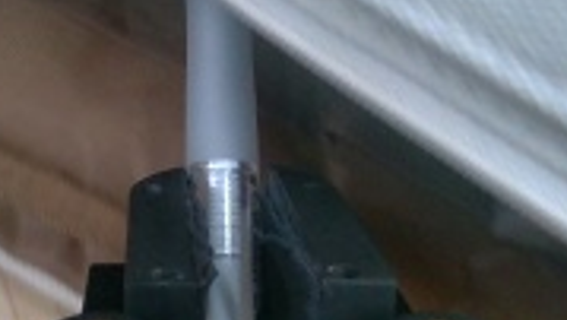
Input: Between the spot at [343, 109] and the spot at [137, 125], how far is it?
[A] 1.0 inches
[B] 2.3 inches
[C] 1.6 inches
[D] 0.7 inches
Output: C
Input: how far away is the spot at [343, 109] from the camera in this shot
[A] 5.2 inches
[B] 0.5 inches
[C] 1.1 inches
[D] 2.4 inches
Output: A
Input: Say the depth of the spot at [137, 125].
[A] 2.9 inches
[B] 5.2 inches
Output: B
